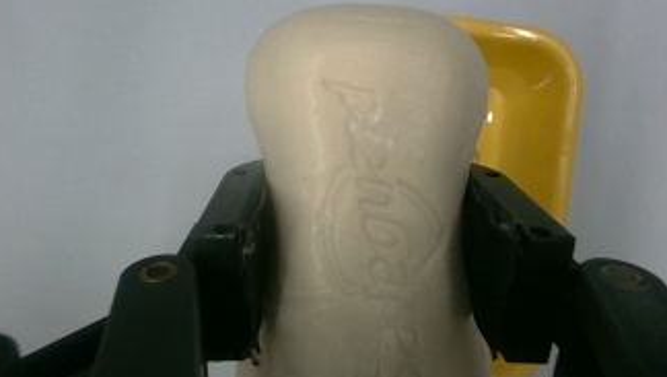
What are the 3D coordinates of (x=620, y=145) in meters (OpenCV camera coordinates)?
(0.125, -0.019, 0.198)

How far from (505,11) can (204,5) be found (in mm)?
132

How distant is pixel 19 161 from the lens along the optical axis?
190mm

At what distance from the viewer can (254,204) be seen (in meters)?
0.078

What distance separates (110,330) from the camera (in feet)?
0.177

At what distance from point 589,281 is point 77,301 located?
19.7cm

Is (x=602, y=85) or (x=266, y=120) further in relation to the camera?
(x=602, y=85)

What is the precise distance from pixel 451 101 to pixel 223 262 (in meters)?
0.044

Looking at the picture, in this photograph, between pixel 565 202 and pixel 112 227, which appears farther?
pixel 112 227

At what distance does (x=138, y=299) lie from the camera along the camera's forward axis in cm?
5.9

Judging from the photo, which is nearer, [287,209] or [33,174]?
[287,209]

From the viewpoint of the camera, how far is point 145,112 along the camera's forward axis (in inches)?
7.54

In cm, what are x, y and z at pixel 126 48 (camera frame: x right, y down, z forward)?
(-9.1, -6.2, 19.1)

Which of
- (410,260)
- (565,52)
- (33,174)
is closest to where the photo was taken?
(410,260)

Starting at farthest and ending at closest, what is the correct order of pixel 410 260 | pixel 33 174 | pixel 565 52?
pixel 33 174 > pixel 565 52 > pixel 410 260

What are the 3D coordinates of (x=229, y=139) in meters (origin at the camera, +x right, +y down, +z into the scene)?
(-0.045, -0.022, 0.193)

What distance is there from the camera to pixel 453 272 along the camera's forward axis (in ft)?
0.248

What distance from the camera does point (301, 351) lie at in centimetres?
7.0

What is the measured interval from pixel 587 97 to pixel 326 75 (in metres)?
0.171

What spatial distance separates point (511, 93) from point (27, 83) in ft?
0.674

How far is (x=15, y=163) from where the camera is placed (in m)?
0.190

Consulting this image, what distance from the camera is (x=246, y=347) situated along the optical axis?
72 millimetres
